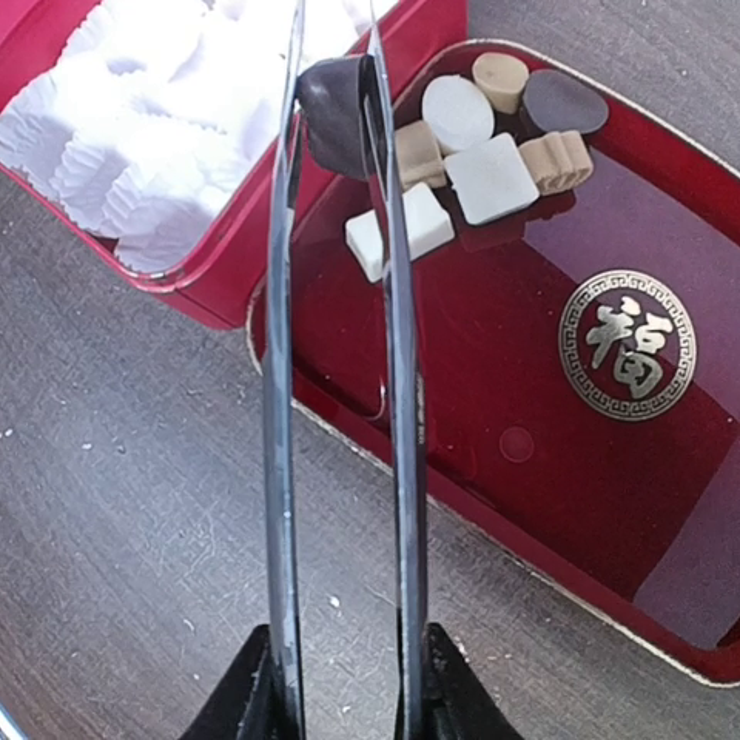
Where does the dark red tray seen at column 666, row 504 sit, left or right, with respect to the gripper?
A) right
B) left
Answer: A
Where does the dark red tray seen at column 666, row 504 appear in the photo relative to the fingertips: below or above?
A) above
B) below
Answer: A
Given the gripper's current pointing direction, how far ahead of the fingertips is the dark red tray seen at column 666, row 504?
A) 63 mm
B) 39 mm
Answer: A
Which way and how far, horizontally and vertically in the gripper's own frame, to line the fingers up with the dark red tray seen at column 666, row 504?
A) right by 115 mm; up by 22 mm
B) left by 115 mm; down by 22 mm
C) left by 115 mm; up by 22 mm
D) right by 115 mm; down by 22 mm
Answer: D
